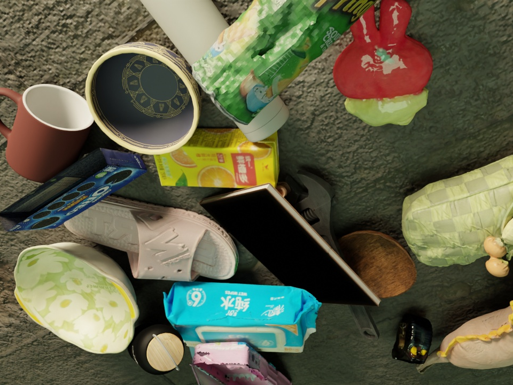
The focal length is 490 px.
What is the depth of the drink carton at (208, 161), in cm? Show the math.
Edge pixels: (154, 157), (278, 157)
True span parallel to the image plane ≈ 13.9 cm
Apparent span = 278 − 154 = 124 px
Depth = focal length × true span ÷ apparent span = 490 × 13.9 ÷ 124 = 54.9 cm
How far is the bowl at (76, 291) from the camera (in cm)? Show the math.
Edge pixels: (16, 297), (136, 297)
True span parallel to the image plane ≈ 16.8 cm
Apparent span = 136 − 16 = 120 px
Depth = focal length × true span ÷ apparent span = 490 × 16.8 ÷ 120 = 68.6 cm
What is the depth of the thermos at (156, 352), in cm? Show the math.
Edge pixels: (128, 349), (184, 349)
True span parallel to the image plane ≈ 7.5 cm
Apparent span = 184 − 128 = 56 px
Depth = focal length × true span ÷ apparent span = 490 × 7.5 ÷ 56 = 65.6 cm
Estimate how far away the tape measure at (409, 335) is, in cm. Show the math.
Edge pixels: (419, 315), (407, 362)
True span parallel to the image plane ≈ 6.5 cm
Apparent span = √((419 − 407)² + (362 − 315)²) = 49 px
Depth = focal length × true span ÷ apparent span = 490 × 6.5 ÷ 49 = 65.0 cm
